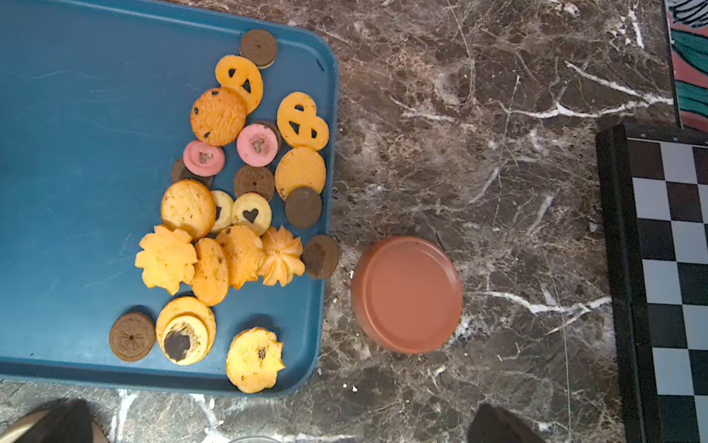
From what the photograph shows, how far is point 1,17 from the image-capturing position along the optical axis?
250 millimetres

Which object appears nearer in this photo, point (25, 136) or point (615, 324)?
point (25, 136)

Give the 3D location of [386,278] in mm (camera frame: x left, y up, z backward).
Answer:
(-21, -39, -308)

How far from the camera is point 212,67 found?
0.982ft

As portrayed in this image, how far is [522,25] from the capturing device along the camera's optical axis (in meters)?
0.41

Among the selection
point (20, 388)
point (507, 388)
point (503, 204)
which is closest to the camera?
point (20, 388)

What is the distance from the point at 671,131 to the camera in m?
0.40

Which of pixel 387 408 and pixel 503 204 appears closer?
pixel 387 408

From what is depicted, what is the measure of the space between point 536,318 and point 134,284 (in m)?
0.32

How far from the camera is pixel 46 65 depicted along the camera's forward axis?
0.26 metres

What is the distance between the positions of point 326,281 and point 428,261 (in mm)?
80

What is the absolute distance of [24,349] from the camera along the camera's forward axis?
23.2 centimetres

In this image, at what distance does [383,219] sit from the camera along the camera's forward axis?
0.34 meters

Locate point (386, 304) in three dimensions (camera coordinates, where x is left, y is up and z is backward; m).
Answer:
(-0.021, -0.056, -0.305)

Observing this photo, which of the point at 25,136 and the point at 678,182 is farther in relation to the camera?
the point at 678,182

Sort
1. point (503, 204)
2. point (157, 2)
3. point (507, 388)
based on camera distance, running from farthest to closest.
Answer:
point (503, 204), point (507, 388), point (157, 2)

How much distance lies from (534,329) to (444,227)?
4.18 inches

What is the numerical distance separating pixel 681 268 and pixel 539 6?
24.9 centimetres

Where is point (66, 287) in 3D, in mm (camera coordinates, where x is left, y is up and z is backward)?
(201, -44, -245)

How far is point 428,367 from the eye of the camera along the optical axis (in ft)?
1.08

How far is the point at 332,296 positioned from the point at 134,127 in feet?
0.64

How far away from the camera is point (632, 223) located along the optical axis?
378 millimetres

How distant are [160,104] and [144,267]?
11.9 cm
